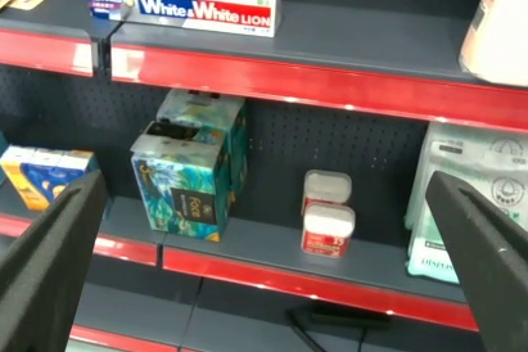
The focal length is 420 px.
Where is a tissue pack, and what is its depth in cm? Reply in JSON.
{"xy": [179, 154], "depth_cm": 61.9}
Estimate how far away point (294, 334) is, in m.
0.973
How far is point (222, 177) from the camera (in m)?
0.674
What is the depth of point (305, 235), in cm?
69.7
